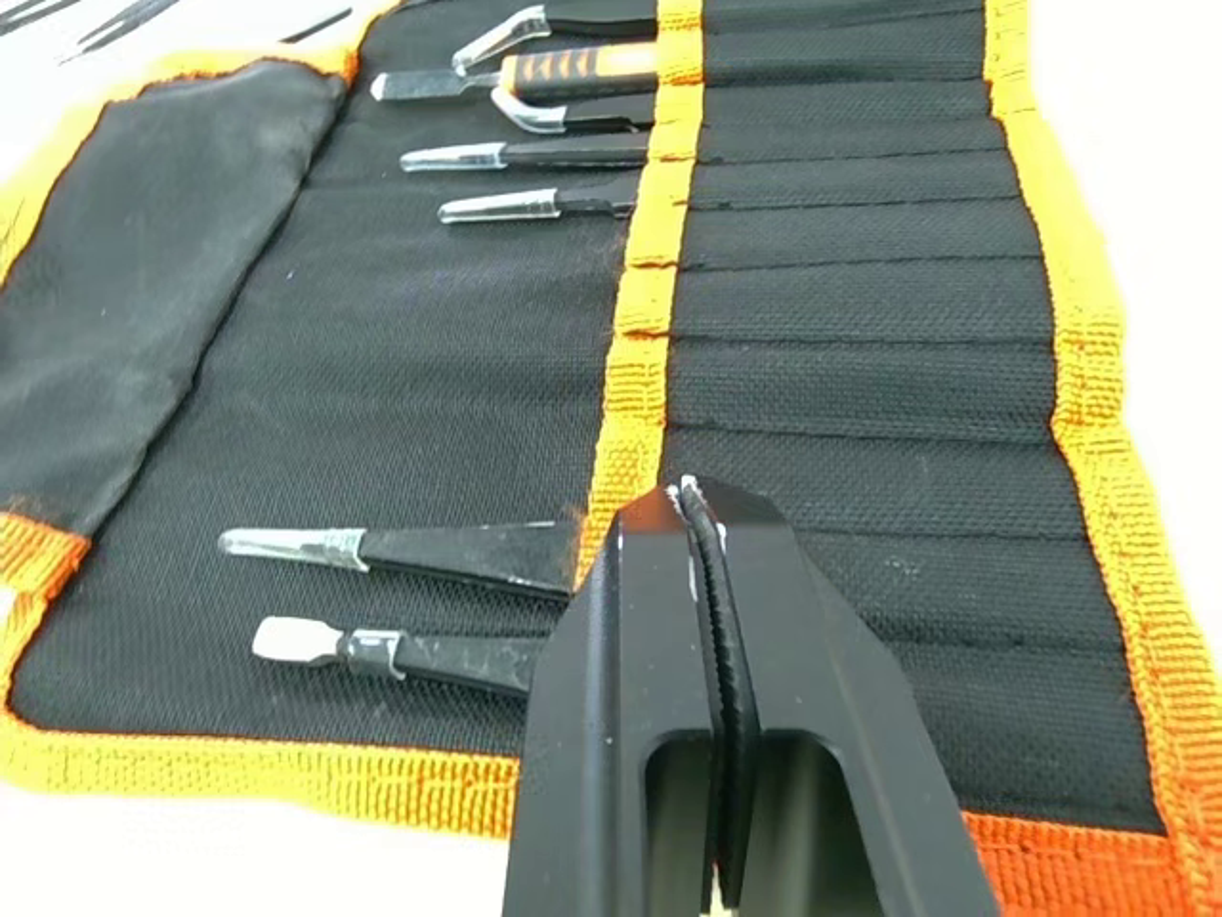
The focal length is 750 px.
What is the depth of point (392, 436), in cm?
13.2
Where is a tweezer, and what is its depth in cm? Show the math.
Position in the image: (613, 199)
Edges: (443, 222), (635, 194)
Apparent span = sqrt((635 - 443)^2 + (222 - 194)^2) = 194 px
Physical span: about 4.2 cm
Distance from the camera = focal length * physical span / apparent span = 750 * 4.2 / 194 = 16.2 cm
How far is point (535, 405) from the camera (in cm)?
13.0
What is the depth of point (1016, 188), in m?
0.139
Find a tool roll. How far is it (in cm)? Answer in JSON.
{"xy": [837, 306], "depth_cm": 12.8}
